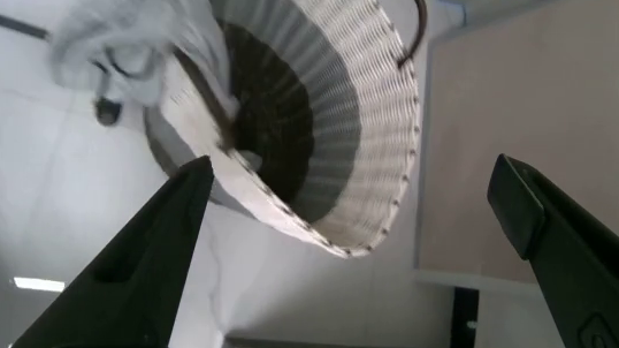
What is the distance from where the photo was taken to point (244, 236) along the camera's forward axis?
88.6cm

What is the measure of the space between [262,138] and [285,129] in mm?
66

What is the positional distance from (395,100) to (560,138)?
0.574 m

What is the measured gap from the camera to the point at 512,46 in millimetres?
1055

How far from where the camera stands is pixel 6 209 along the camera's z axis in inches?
26.41

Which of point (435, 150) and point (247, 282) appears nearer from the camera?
point (247, 282)

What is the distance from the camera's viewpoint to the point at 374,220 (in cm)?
55.4

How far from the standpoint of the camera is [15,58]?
2.288ft

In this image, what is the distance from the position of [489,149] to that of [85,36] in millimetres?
998

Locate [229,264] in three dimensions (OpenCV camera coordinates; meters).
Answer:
(-0.182, 0.206, 0.862)

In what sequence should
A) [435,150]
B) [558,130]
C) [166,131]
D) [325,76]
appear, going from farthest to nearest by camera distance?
[435,150] > [558,130] > [325,76] > [166,131]

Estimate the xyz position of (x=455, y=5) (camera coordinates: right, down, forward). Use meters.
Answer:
(0.543, -0.628, 1.369)

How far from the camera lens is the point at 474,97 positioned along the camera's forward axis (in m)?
1.119

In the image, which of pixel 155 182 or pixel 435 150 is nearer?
pixel 155 182

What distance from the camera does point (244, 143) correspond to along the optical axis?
0.870 meters

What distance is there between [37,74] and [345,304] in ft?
2.839

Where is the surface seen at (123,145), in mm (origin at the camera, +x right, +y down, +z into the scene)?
(-377, -58, 775)

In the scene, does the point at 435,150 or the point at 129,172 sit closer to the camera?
the point at 129,172

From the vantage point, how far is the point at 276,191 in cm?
82.3

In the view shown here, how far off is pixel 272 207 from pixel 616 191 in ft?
2.577

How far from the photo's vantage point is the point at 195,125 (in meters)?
0.444

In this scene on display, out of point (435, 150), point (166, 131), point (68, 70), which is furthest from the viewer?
point (435, 150)

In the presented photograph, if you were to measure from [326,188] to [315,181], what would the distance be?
0.048m
